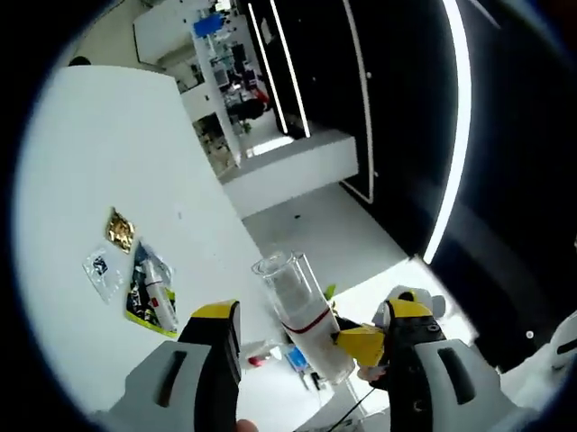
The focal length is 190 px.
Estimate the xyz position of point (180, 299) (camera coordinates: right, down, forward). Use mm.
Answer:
(-260, 160, 306)

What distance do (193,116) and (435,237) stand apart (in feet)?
10.606

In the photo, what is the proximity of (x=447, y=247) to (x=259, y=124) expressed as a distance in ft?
18.821

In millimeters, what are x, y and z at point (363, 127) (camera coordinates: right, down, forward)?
(904, -1500, 2677)

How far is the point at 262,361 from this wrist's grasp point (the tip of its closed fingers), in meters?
0.237

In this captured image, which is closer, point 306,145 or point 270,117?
point 306,145

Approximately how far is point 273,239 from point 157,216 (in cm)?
294.2

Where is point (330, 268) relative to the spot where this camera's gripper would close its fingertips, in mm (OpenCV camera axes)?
(350, 646, 2627)

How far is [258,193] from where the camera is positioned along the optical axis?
284.7 cm

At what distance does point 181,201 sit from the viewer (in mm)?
476

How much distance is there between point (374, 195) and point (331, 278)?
1756 millimetres

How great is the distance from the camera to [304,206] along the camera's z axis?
366.6 centimetres

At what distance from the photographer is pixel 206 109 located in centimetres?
162.7

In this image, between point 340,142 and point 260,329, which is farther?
point 340,142

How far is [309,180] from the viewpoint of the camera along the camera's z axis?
2974 mm

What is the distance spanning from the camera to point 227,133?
2105 millimetres

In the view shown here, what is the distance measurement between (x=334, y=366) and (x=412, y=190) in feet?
9.613

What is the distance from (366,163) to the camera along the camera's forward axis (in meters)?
3.010

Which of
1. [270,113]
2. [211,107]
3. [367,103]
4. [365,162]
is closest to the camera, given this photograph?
[211,107]

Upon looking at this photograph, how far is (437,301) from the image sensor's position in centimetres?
18.4

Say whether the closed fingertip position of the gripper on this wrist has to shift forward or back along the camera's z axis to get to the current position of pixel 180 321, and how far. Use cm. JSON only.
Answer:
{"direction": "forward", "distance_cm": 14.4}

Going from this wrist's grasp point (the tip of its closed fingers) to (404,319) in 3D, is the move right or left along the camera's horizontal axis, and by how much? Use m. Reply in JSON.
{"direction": "right", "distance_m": 0.052}

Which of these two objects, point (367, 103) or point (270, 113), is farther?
point (270, 113)

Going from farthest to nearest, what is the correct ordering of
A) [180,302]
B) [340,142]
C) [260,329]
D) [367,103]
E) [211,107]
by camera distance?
[340,142] > [367,103] > [211,107] > [260,329] > [180,302]

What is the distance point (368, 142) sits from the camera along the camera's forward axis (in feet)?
8.737

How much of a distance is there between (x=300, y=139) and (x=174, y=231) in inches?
116.32

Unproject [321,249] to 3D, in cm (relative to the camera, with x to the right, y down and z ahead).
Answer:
(22.9, 44.4, 298.2)
